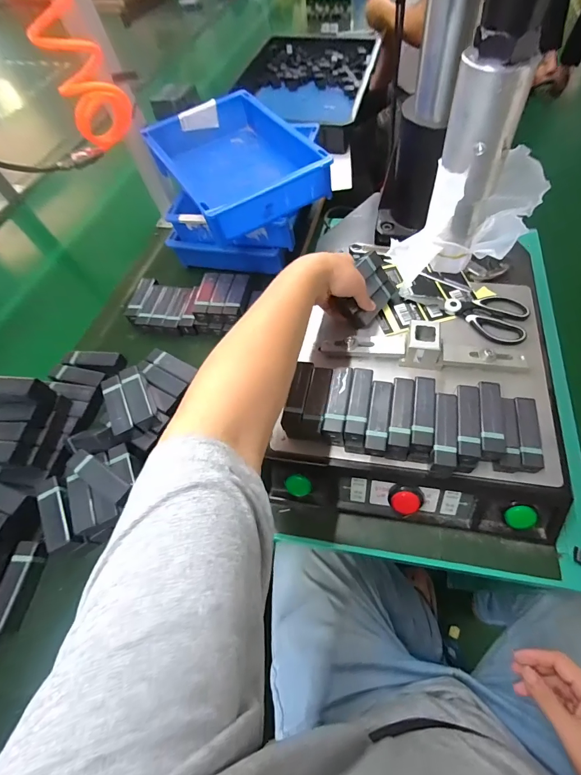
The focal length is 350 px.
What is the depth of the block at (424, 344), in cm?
49.1
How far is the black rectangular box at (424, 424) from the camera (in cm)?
43.1
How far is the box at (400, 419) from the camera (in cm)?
43.3
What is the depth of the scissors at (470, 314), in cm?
54.8
